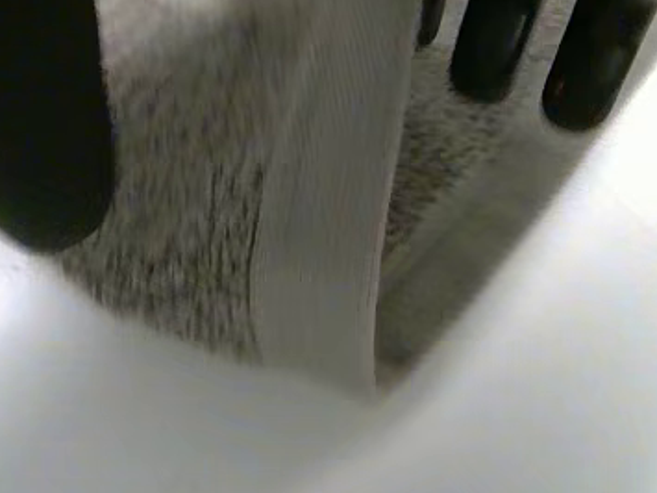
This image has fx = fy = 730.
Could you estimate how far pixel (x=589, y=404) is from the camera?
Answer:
About 186 millimeters
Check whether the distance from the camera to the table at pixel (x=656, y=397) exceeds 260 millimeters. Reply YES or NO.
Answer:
NO
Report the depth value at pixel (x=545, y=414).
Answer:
About 182 millimeters
